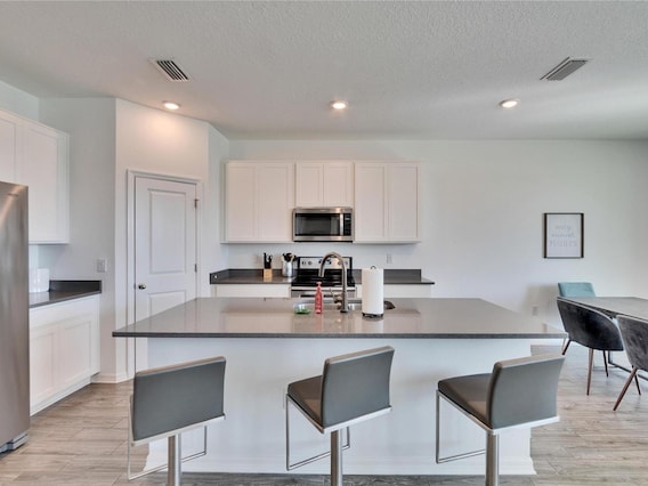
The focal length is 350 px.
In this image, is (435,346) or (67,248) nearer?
(435,346)

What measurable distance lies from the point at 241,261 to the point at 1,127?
2533 mm

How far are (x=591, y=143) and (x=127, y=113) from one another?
5.30 meters

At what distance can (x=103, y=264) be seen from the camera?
330cm

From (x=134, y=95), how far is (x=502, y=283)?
452 cm

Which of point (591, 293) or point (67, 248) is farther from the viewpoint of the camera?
point (591, 293)

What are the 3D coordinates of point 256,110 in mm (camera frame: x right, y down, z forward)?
(-656, -1296, 3438)

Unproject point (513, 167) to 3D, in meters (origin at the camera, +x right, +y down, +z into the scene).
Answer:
(2.42, -0.97, 4.35)

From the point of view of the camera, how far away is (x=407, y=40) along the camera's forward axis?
2.18 metres

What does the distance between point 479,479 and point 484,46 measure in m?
2.62

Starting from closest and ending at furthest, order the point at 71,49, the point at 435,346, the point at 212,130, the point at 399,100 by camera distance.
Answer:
the point at 435,346 < the point at 71,49 < the point at 399,100 < the point at 212,130

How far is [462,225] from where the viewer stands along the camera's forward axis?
14.4 feet

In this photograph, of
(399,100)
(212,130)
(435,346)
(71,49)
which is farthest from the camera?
(212,130)

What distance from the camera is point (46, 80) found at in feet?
9.67

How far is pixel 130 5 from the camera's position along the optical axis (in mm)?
1943

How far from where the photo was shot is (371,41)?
2.21 m

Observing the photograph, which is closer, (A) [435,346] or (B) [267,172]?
(A) [435,346]

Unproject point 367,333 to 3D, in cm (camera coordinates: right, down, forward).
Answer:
(22, 44, 168)

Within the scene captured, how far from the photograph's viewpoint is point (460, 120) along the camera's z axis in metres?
3.64

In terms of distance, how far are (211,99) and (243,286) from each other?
1924mm

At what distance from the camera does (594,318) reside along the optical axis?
112 inches

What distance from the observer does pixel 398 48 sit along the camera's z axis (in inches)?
89.7

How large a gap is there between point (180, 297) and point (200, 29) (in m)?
2.50
